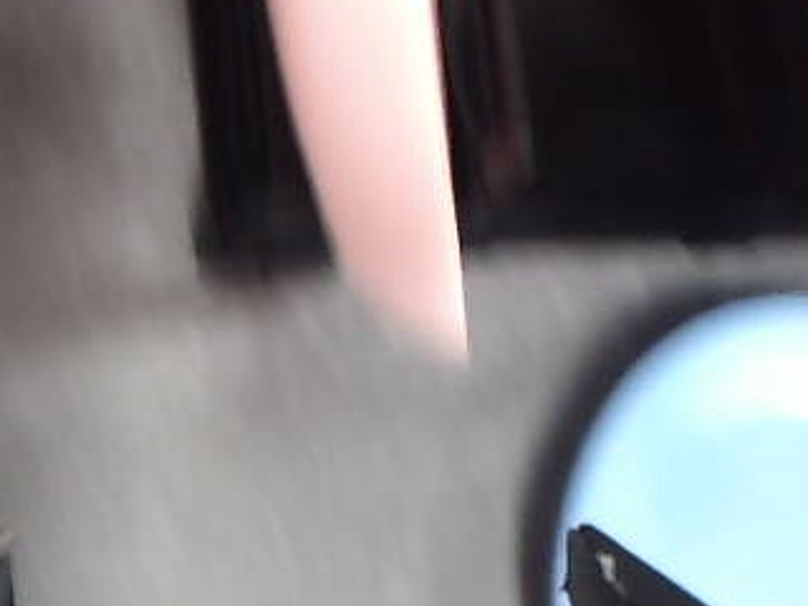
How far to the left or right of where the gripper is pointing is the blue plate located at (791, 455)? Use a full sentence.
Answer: The lateral move that lines the hand up with the blue plate located at (791, 455) is 0.167 metres to the right.
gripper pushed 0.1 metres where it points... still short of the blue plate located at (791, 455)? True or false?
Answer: True
